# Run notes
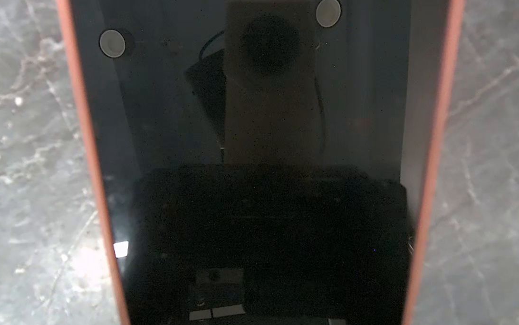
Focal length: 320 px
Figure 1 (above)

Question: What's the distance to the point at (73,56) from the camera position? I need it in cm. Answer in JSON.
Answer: {"value_cm": 7.3}

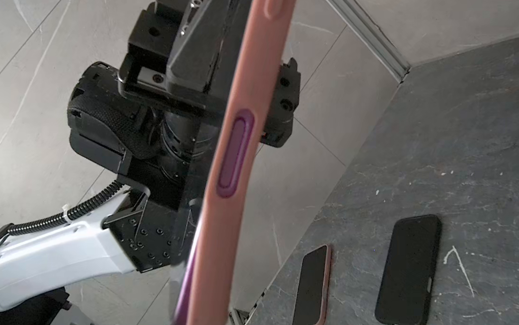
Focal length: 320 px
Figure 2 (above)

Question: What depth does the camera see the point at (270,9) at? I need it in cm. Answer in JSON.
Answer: {"value_cm": 7.9}

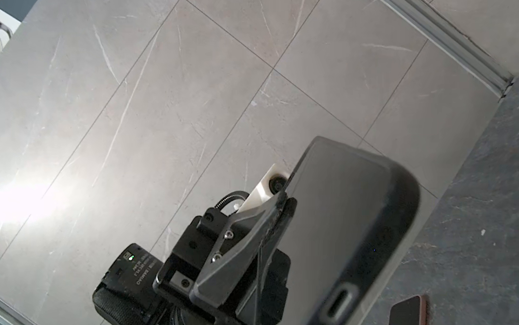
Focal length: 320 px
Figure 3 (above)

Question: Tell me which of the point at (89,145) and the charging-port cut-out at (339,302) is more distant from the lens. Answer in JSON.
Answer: {"value": "point at (89,145)"}

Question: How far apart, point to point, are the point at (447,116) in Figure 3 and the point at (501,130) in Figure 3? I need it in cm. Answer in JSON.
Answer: {"value_cm": 14.5}

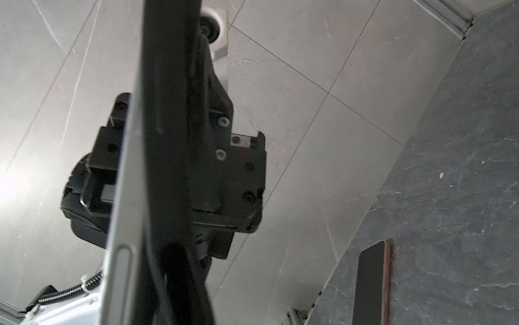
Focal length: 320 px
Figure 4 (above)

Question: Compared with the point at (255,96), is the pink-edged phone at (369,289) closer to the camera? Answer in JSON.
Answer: {"value": true}

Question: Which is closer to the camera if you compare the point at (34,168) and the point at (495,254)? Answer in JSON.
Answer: {"value": "point at (495,254)"}

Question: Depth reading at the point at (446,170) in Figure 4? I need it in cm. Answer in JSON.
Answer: {"value_cm": 50.3}

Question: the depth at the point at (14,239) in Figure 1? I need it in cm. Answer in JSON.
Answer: {"value_cm": 8.8}

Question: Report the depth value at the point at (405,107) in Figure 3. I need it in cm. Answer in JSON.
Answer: {"value_cm": 72.6}

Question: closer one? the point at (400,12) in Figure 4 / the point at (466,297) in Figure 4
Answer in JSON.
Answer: {"value": "point at (466,297) in Figure 4"}

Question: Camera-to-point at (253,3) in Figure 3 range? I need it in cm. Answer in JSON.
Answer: {"value_cm": 71.7}

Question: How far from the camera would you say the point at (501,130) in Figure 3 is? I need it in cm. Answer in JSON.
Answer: {"value_cm": 59.2}

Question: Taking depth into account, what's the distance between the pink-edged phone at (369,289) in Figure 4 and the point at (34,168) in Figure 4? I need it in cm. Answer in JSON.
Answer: {"value_cm": 68.3}

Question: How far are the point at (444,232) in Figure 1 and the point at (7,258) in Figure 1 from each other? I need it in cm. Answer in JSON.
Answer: {"value_cm": 11.9}

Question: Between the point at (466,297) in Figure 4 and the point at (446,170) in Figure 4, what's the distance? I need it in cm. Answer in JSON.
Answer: {"value_cm": 20.1}

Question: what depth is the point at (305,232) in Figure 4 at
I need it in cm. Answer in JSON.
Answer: {"value_cm": 74.1}

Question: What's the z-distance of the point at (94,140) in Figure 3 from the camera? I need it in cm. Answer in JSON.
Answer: {"value_cm": 69.7}

